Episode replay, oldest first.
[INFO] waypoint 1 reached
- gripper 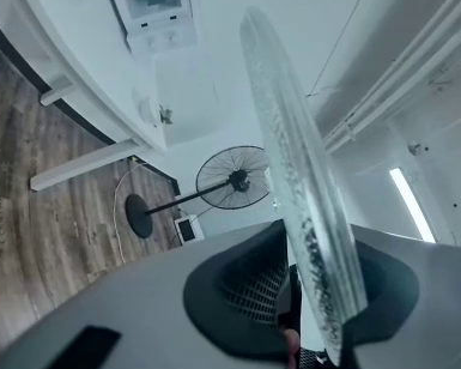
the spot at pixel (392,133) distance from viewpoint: 72 in
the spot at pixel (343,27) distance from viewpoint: 32 in
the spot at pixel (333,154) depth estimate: 107 in
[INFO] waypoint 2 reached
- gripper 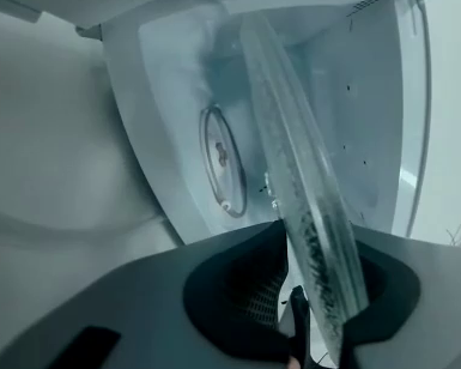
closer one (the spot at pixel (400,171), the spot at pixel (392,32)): the spot at pixel (392,32)
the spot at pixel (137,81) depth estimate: 4 in
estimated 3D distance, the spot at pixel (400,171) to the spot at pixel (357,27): 6 in
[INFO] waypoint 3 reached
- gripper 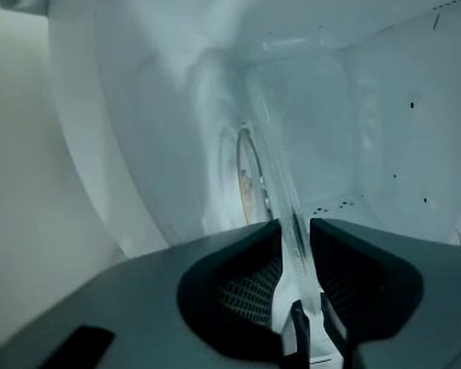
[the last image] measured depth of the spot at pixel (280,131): 10 in
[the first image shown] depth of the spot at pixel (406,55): 30 in
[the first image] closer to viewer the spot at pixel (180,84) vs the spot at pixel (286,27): the spot at pixel (286,27)
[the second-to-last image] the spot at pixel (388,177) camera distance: 5 in
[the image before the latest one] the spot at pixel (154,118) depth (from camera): 5 in
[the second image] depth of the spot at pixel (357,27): 4 in
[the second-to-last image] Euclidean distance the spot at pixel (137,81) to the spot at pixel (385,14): 7 in
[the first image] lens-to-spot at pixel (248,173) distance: 68 in
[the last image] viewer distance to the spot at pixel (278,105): 10 in
